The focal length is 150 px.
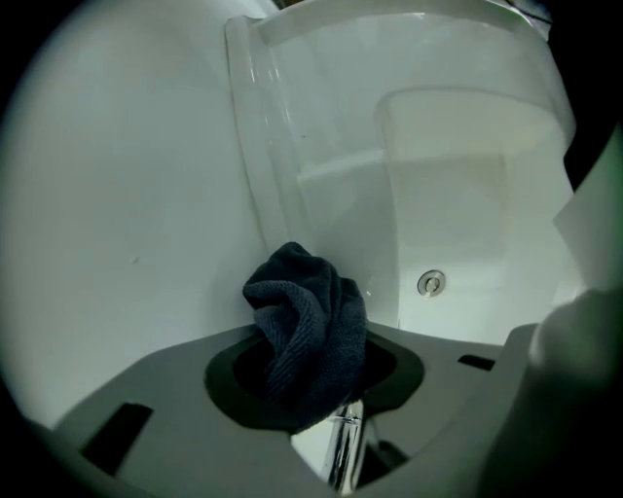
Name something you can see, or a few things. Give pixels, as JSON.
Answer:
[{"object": "white sink", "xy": [458, 194]}, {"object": "chrome faucet", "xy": [344, 453]}, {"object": "cloth", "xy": [306, 327]}]

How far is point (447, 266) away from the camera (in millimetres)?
236

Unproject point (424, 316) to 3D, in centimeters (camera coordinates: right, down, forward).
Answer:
(26.3, 16.2, 27.3)

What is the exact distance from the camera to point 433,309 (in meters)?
0.265

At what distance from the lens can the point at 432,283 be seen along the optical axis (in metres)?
0.258

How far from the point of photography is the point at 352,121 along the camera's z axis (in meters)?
0.145

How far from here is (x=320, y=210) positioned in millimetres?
188

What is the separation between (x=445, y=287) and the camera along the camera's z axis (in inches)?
9.85

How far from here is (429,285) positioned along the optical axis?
0.261m

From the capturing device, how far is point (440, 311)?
0.259 metres

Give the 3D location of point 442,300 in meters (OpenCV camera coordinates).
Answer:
(0.294, 0.119, 0.256)
